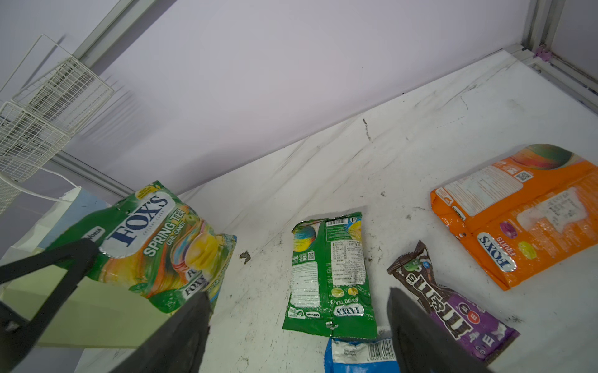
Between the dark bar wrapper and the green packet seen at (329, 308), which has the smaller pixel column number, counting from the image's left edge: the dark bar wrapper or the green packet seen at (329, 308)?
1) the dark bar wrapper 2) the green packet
2)
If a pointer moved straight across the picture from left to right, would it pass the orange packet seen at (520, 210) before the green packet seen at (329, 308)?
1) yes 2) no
2)
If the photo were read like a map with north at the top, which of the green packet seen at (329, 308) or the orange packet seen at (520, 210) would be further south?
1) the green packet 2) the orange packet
1)
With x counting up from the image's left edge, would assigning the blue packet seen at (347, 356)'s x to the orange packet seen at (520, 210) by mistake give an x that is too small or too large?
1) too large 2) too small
2)
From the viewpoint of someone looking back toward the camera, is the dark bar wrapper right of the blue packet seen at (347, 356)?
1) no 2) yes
1)
